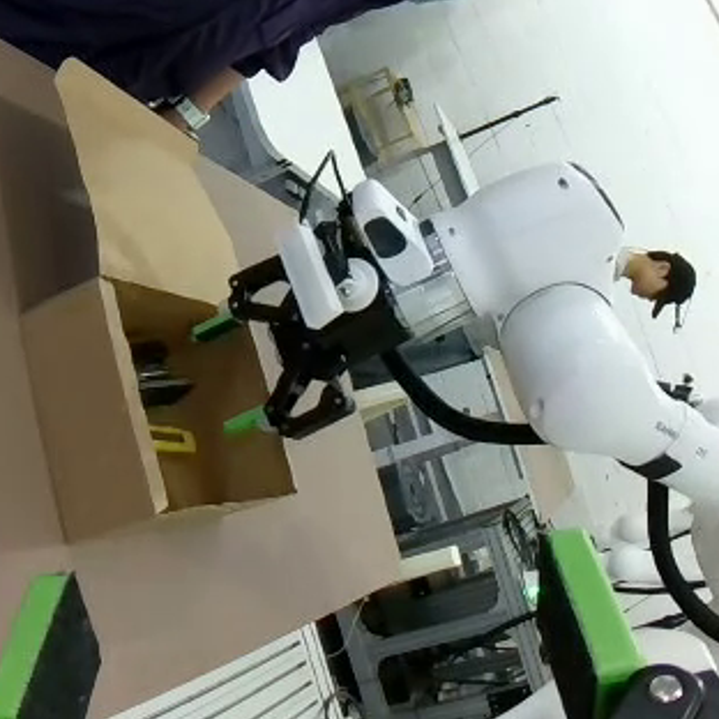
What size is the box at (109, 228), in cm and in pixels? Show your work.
Physical size ≈ 40.6 cm
Edges: (69, 66), (181, 513)
Size in pixels = sqrt((181 - 69)^2 + (513 - 66)^2) = 461 px
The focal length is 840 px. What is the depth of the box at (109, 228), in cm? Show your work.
Depth = focal length * physical size / size in pixels = 840 * 40.6 / 461 = 74.0 cm
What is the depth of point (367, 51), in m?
4.54
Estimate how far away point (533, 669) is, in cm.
239.3
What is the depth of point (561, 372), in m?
0.56
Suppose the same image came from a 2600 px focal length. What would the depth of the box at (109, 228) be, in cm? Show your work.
Depth = focal length * physical size / size in pixels = 2600 * 40.6 / 461 = 229.0 cm
